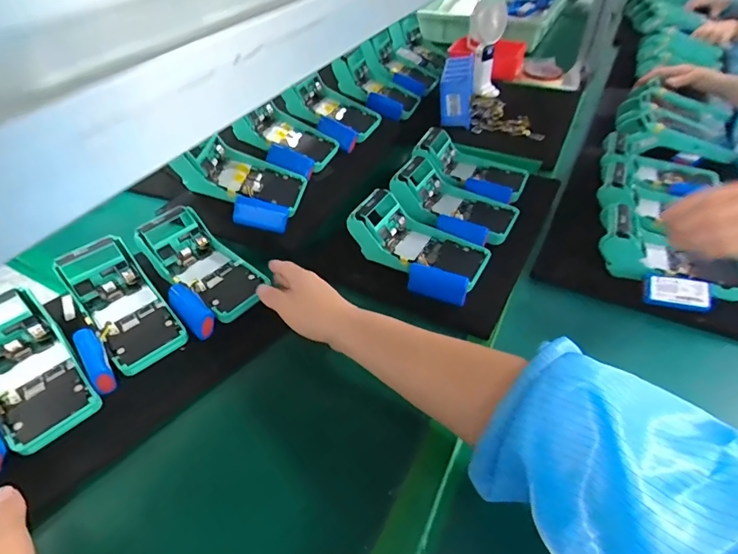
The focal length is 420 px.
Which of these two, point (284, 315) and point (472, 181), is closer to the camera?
point (284, 315)

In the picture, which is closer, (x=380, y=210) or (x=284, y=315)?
(x=284, y=315)

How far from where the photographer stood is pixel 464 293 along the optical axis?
0.471 meters

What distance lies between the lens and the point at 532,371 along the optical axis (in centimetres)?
28.1

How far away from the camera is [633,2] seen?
1236 millimetres

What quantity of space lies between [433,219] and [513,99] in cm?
54.3

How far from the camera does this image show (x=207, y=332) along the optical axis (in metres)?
0.455

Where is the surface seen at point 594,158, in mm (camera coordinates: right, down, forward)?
(369, -193, 687)

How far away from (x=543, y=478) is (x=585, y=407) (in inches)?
1.93

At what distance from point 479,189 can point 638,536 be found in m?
0.469

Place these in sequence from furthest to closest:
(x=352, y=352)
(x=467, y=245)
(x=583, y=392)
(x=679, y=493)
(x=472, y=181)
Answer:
(x=472, y=181) > (x=467, y=245) > (x=352, y=352) > (x=583, y=392) > (x=679, y=493)

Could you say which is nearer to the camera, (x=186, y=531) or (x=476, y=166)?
(x=186, y=531)

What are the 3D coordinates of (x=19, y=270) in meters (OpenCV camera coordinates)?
(-0.497, -0.009, 0.596)

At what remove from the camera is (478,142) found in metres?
0.811

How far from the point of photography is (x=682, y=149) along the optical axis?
72.0 cm

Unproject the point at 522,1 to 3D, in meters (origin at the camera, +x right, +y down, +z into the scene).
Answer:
(0.466, -0.834, 1.271)

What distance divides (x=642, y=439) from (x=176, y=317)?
434mm

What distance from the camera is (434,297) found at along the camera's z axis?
0.481 meters

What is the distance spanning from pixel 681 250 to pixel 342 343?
42.9 centimetres

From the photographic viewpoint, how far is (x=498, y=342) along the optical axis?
17.89 inches

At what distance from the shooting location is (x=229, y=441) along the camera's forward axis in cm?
41.2

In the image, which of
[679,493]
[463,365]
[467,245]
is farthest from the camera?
[467,245]

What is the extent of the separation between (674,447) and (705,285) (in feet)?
1.078
